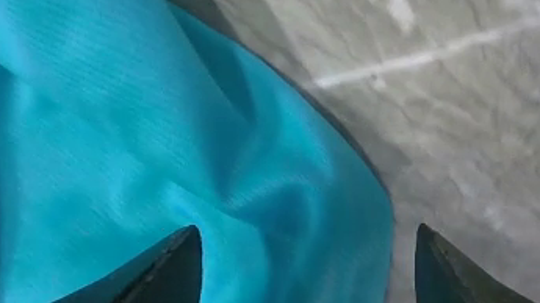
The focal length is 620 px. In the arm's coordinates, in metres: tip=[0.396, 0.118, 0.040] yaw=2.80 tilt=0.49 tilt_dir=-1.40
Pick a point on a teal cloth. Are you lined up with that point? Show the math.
Teal cloth: pixel (27, 121)
Where the gripper would land: (315, 223)
Offset right in the picture ≈ -0.081 m
Offset up in the picture ≈ 0.021 m
Picture right, in the arm's axes = (cos(yaw), sin(yaw)) = (cos(2.80), sin(2.80)) = (-0.942, 0.335)
Picture up, in the arm's axes = (-sin(yaw), cos(yaw)) = (-0.335, -0.942)
Move = offset right × picture right + offset up × picture up = -0.081 × (-0.942, 0.335) + 0.021 × (-0.335, -0.942) = (0.069, -0.047) m
New position = tip + move = (0.396, 0.118) + (0.069, -0.047) = (0.465, 0.071) m
Length of the move = √(0.069² + (-0.047)²) = 0.083 m
Lined up (within 0.02 m)? 0.083 ≥ 0.02, so no
